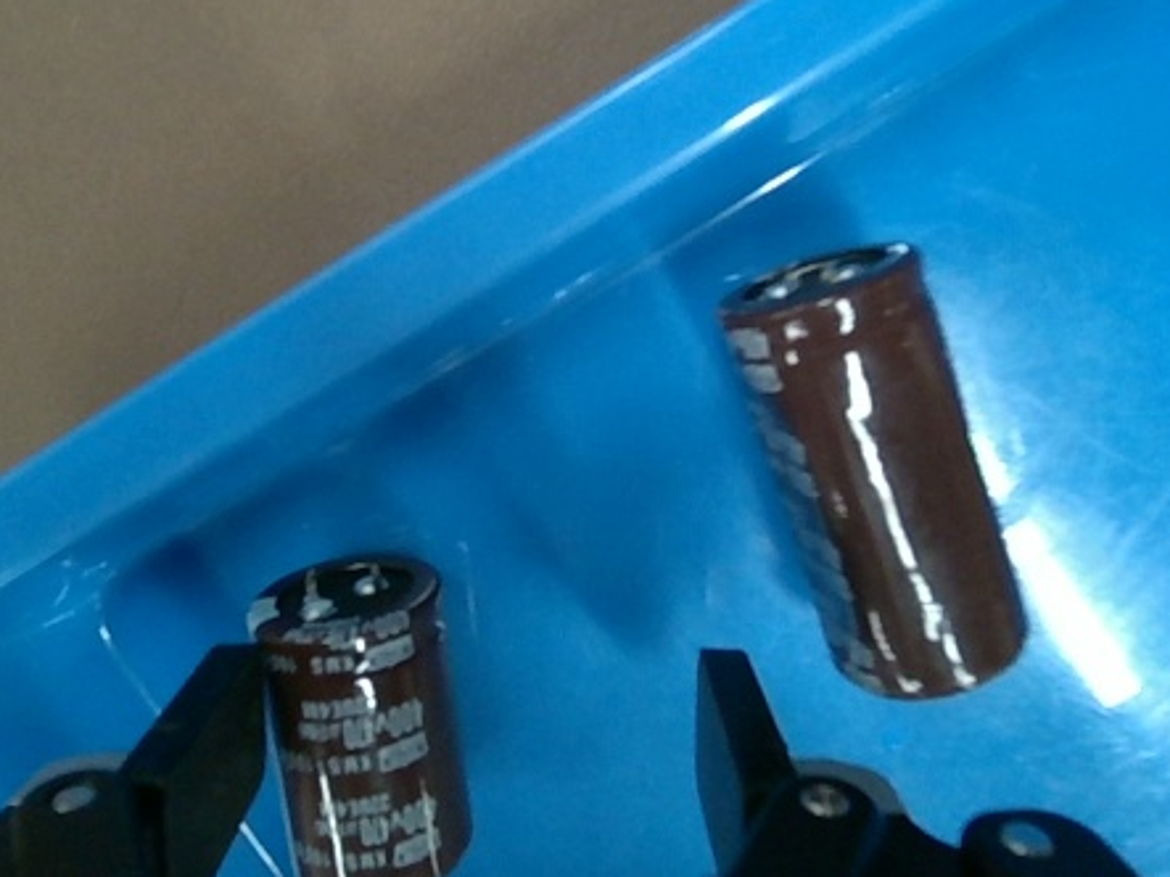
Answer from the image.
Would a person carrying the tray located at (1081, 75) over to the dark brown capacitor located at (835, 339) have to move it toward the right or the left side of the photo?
left
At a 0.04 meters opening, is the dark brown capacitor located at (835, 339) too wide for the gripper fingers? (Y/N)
N
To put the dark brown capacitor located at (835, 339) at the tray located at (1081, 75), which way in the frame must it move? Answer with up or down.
up
